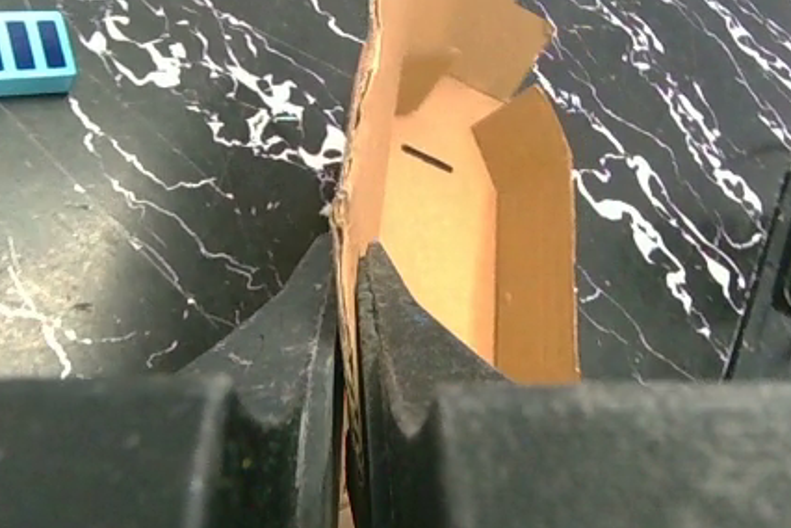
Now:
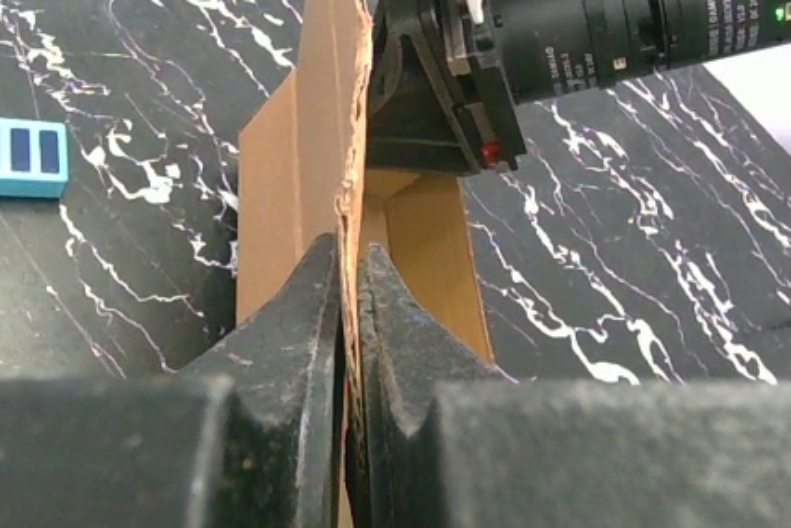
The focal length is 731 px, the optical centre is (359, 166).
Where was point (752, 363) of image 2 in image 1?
[738, 186]
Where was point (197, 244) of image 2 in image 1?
[215, 125]
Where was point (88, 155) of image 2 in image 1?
[88, 42]
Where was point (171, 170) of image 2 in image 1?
[176, 49]
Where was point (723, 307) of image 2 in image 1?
[711, 136]
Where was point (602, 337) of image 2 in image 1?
[605, 176]
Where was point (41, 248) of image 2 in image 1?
[61, 146]
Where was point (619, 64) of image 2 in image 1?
moved
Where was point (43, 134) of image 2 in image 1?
[41, 26]
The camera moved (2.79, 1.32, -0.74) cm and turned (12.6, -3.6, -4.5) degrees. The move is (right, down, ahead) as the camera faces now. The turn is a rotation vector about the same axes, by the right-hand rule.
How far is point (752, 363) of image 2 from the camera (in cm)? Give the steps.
Match in image 1: (738, 186)
Lens distortion: small
Without the rotation = (738, 186) rotated by (-12.6, 3.6, 4.5) degrees = (804, 389)
Disparity in x = 804 - 752 = 52 px
Pixels from centre = 804 - 359 = 445 px
Depth = (focal length * move right - pixels from centre * move ahead) / disparity = (731 * 2.79 - 445 * (-0.74)) / 52 = (2039.49 - (-329.3)) / 52 = 2368.79 / 52 = 45.6 cm
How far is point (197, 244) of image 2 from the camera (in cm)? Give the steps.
Match in image 1: (215, 125)
Lens distortion: small
Without the rotation = (215, 125) rotated by (-12.6, 3.6, 4.5) degrees = (258, 277)
Disparity in x = 258 - 197 = 61 px
Pixels from centre = 258 - 359 = -101 px
Depth = (focal length * move right - pixels from centre * move ahead) / disparity = (731 * 2.79 - (-101) * (-0.74)) / 61 = (2039.49 - 74.74) / 61 = 1964.75 / 61 = 32.2 cm
